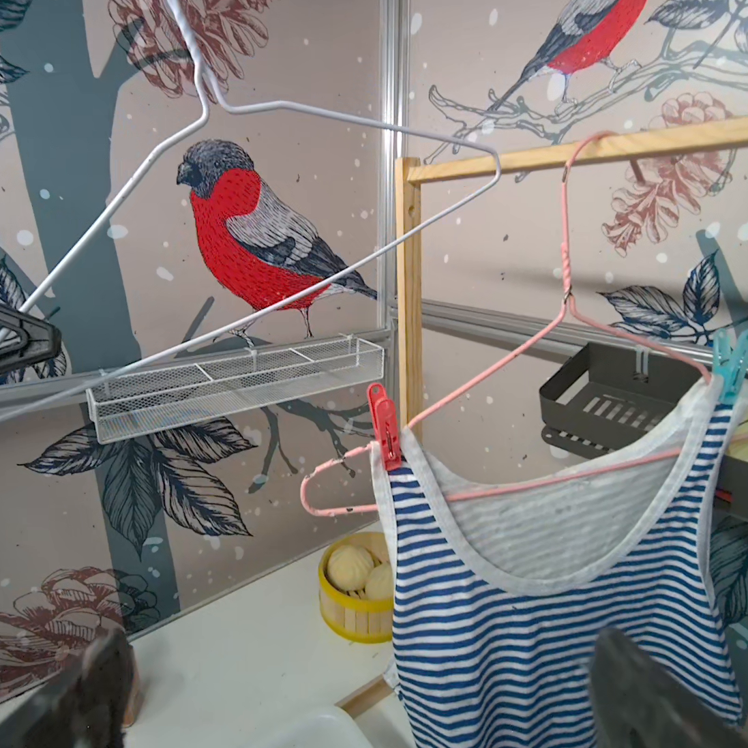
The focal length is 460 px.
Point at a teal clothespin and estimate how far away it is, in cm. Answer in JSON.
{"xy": [729, 354], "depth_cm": 36.6}
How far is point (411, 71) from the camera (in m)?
0.77
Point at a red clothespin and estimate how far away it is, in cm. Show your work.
Pixel: (379, 403)
Edge pixels: (377, 383), (394, 469)
Size in the image = √((394 − 377)² + (469 − 383)²) = 88 px
Real size ≈ 5.7 cm
Depth = focal length × real size ÷ size in the image = 460 × 5.7 ÷ 88 = 29.8 cm
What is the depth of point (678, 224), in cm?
53.5
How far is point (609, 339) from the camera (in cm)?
56.4
